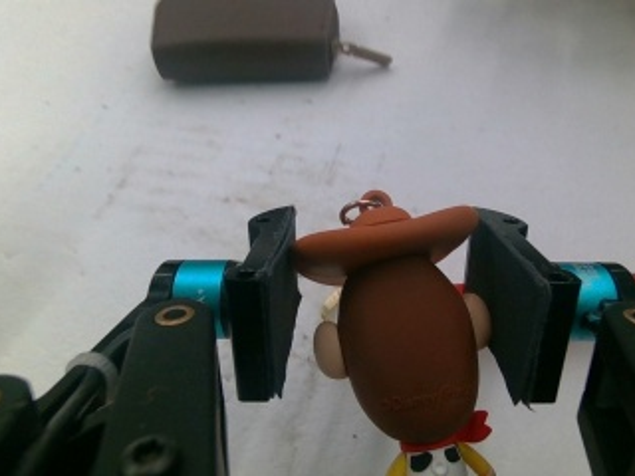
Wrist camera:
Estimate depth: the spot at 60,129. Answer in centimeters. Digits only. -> 24.3
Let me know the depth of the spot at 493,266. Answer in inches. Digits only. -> 3.6
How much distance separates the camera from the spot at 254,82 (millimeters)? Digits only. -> 257
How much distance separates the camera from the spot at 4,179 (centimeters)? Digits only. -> 22.4
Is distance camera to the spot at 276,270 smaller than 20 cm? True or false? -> True.
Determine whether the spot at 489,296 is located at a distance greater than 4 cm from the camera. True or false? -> True.
